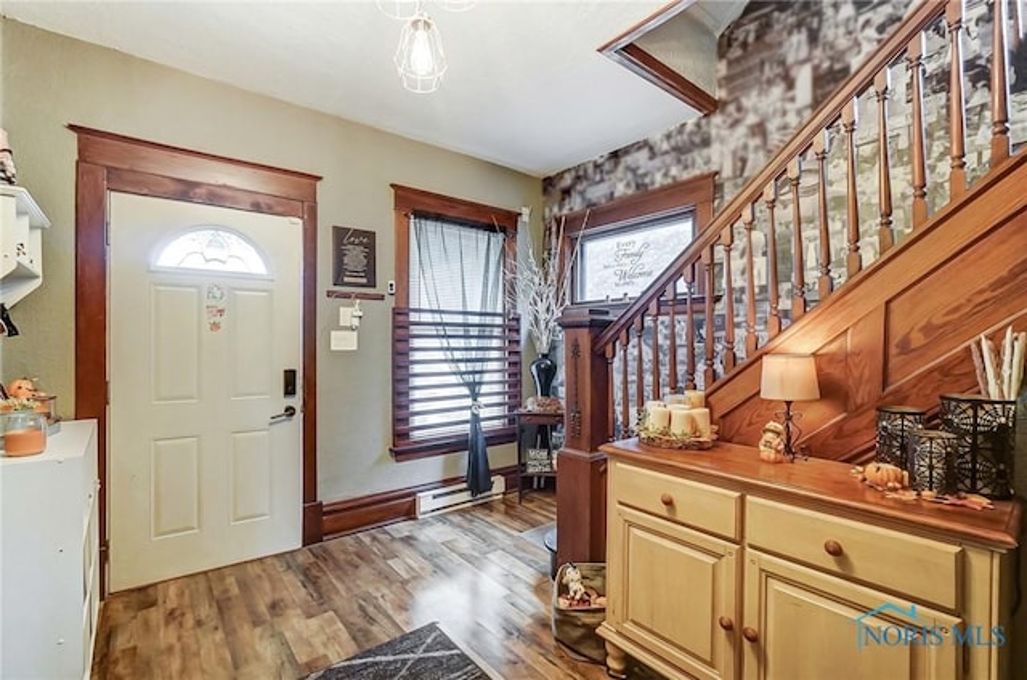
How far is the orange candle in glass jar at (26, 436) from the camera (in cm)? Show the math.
Edge pixels: (0, 433), (47, 433)
True size ≈ 17.2 cm
Size in pixels = 47 - 0 = 47 px
Focal length ≈ 480 px
Distance = focal length * true size / size in pixels = 480 * 17.2 / 47 = 175.7 cm
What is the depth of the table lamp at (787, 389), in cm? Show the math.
Edge pixels: (792, 353), (792, 458)
True size ≈ 37.1 cm
Size in pixels = 458 - 353 = 105 px
Distance = focal length * true size / size in pixels = 480 * 37.1 / 105 = 169.6 cm
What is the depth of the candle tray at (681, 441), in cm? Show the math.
Edge pixels: (638, 441), (715, 443)
True size ≈ 31.0 cm
Size in pixels = sqrt((715 - 638)^2 + (443 - 441)^2) = 77 px
Distance = focal length * true size / size in pixels = 480 * 31.0 / 77 = 193.2 cm
